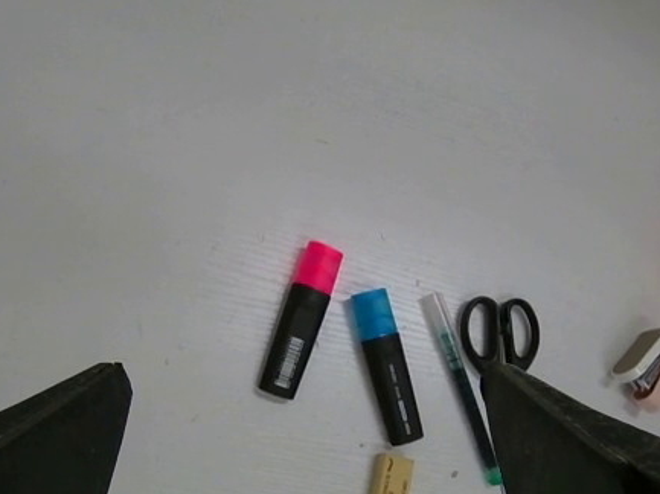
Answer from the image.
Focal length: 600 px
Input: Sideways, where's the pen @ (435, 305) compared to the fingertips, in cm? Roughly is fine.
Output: About 8 cm right.
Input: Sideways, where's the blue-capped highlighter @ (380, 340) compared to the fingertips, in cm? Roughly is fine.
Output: About 4 cm right.
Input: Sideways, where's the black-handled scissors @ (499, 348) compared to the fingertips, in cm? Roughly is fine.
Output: About 13 cm right.
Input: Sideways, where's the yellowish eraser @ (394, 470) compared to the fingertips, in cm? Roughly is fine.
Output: About 5 cm right.
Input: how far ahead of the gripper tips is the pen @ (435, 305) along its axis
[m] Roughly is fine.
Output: Around 0.19 m forward.
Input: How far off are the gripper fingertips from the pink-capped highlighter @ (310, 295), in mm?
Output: 238 mm away.
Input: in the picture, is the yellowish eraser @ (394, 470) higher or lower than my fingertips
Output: The yellowish eraser @ (394, 470) is lower in the picture.
